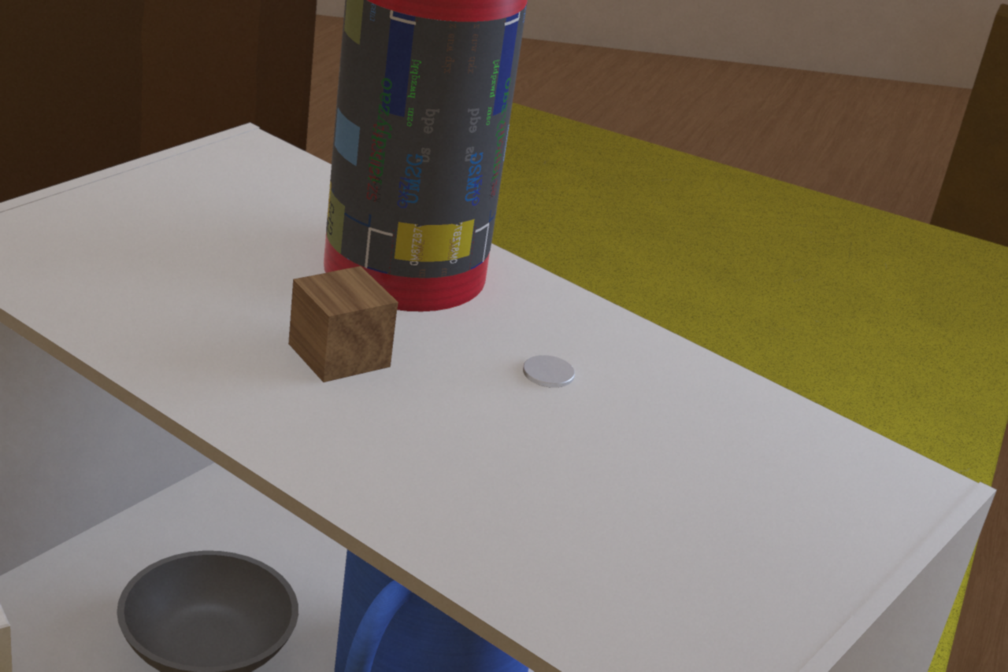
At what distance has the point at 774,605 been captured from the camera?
460 millimetres

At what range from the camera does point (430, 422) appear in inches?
20.41

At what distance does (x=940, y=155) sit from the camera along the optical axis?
143.31 inches

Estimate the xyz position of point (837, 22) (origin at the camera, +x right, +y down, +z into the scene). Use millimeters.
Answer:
(874, -822, 3960)

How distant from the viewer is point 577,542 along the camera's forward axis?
18.62 inches

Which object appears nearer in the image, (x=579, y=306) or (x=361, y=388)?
(x=361, y=388)

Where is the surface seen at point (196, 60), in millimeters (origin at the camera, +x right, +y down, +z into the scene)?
(-325, -291, 1596)

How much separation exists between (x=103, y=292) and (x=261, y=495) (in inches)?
9.00

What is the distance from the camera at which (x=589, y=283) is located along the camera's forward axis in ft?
4.606

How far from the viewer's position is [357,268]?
1.794ft

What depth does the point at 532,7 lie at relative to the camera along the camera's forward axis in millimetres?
3901

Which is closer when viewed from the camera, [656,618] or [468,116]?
[656,618]

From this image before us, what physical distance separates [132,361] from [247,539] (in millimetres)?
230

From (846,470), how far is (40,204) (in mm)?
335

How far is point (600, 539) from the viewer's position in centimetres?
47.6

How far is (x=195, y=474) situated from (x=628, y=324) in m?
0.284
